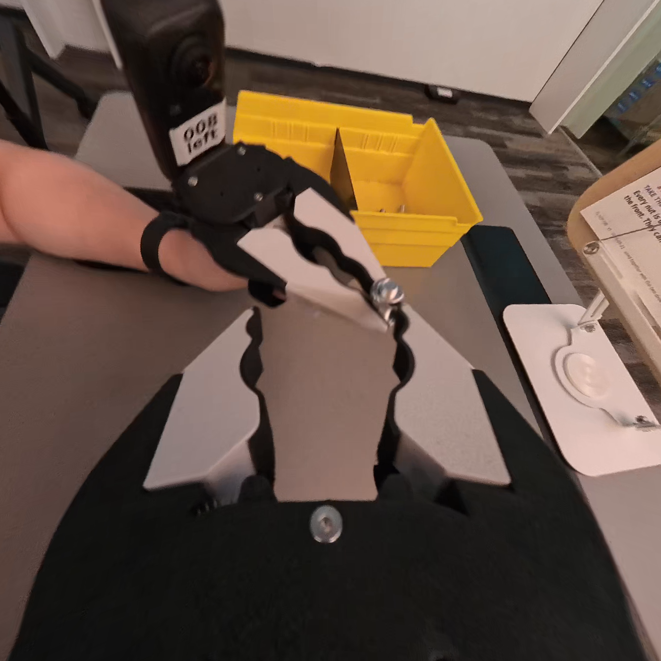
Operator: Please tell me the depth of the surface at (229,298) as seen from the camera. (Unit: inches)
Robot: 13.2
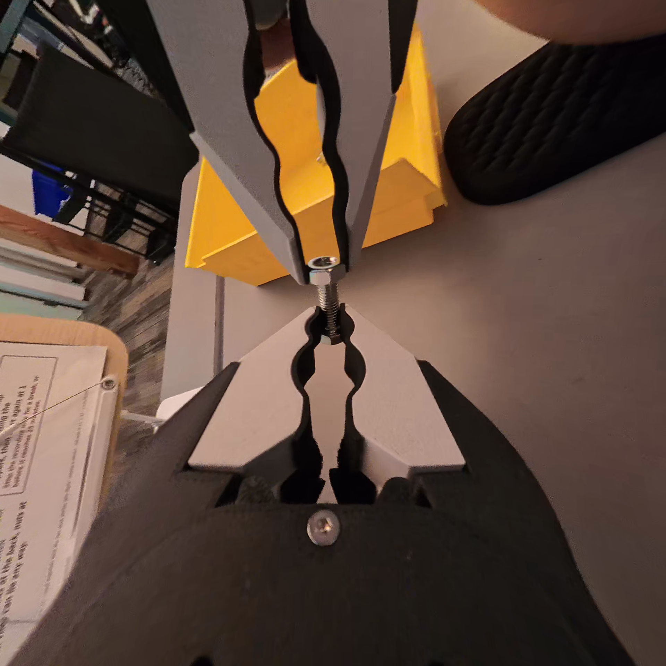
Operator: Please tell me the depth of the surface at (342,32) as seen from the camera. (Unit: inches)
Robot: 3.3
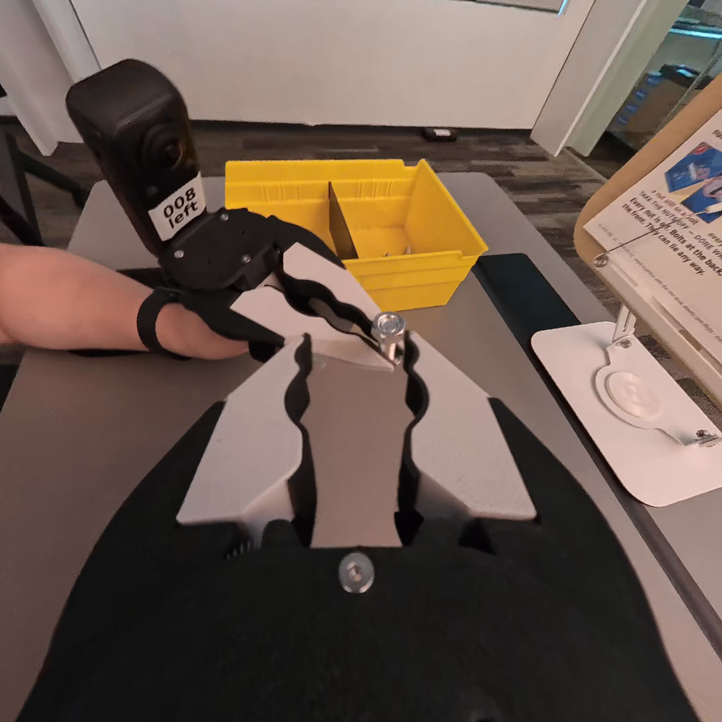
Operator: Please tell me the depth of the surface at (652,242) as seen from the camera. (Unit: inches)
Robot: 10.5
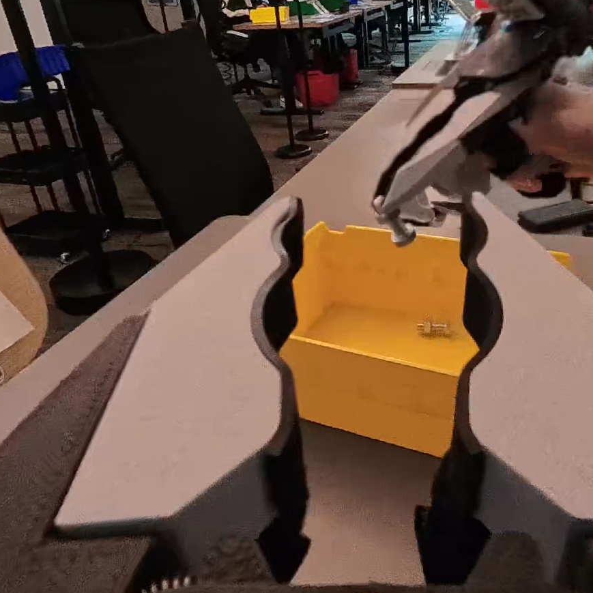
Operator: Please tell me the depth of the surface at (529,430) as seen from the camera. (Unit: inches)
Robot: 2.8
